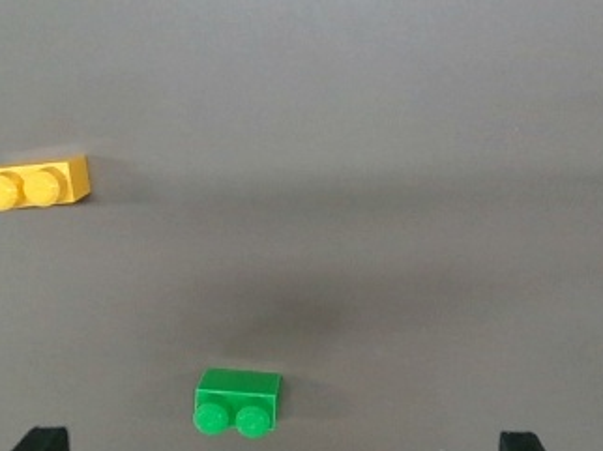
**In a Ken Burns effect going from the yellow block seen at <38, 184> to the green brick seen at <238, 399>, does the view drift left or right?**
right

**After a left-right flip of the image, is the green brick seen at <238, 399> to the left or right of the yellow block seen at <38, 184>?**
left

